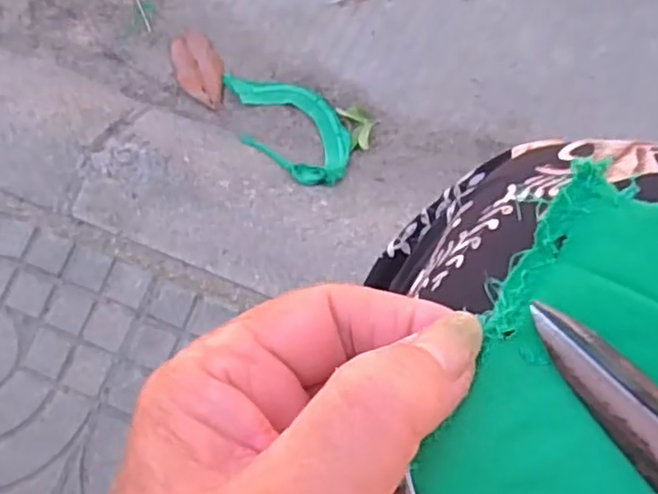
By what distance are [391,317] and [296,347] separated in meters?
0.025

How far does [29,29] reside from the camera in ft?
2.903

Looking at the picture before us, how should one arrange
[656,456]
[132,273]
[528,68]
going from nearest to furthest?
[656,456] → [132,273] → [528,68]

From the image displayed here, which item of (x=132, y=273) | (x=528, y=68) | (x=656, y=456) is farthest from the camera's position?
(x=528, y=68)

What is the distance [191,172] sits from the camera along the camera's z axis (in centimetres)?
74.3

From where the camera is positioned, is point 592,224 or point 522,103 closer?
point 592,224

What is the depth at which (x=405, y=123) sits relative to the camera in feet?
2.659

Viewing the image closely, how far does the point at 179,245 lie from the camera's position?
0.724 metres

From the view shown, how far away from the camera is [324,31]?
841 mm

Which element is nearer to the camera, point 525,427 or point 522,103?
point 525,427

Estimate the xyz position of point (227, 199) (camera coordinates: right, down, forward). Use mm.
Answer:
(-107, -50, 727)

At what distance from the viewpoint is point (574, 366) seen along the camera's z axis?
0.156 metres

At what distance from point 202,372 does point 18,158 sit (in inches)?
27.67

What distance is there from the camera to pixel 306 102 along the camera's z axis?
2.693ft

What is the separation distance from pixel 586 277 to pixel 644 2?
77.2 cm

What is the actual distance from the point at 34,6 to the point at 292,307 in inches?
34.53

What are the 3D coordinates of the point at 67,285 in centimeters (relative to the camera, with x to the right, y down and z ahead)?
(-27.8, 4.1, 73.2)

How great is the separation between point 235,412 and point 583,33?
30.75 inches

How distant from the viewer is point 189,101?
2.736 ft

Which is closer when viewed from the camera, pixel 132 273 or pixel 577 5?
pixel 132 273

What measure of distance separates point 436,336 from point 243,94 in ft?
2.331

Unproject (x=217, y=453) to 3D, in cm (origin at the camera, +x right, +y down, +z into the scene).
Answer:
(-2.4, 4.4, 14.5)

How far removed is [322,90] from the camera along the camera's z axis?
0.826 metres
